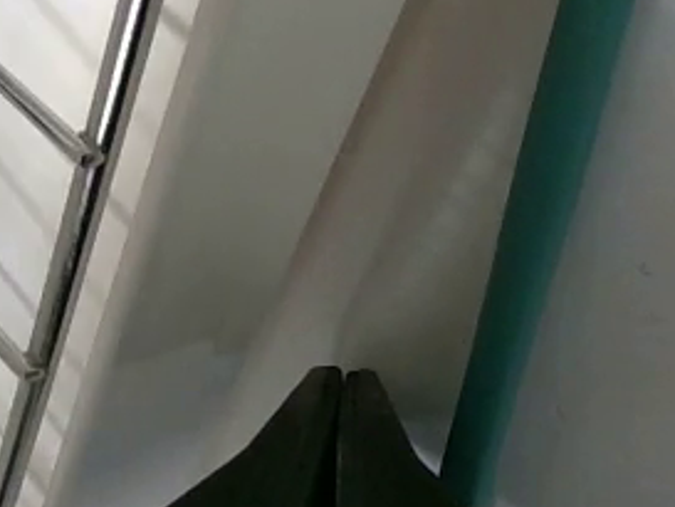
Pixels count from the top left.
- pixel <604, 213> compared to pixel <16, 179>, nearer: Pixel <604, 213>.
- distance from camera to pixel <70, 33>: 14.3 cm.
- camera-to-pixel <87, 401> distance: 11.4 cm.
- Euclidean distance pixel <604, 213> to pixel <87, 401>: 6.6 cm.
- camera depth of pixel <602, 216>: 11.8 cm.
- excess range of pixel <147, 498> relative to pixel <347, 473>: 5.0 cm.
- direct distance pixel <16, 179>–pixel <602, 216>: 9.3 cm.
